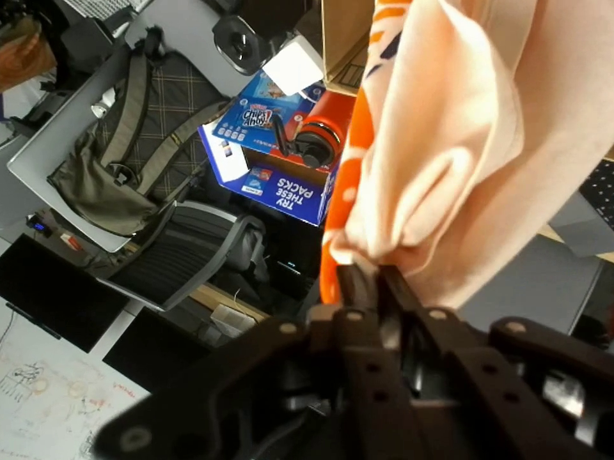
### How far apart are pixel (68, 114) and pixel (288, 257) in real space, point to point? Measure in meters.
Roughly 1.419 m in a straight line.

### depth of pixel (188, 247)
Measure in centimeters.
The camera is 230.8 cm from pixel (188, 247).

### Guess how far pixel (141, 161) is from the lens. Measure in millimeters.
1502 mm from the camera.

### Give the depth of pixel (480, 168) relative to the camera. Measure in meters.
0.159 m from the camera.

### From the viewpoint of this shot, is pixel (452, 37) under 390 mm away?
yep

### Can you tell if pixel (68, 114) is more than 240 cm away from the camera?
nope

